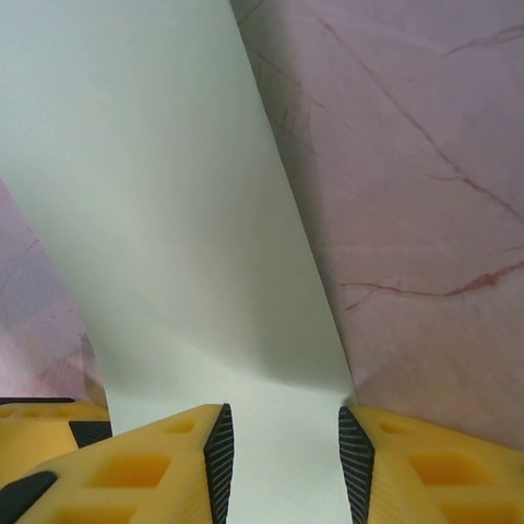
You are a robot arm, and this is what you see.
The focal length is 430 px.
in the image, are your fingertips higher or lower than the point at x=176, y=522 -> higher
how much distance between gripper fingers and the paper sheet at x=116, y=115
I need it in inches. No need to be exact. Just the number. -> 3
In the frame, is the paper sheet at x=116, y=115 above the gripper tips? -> yes
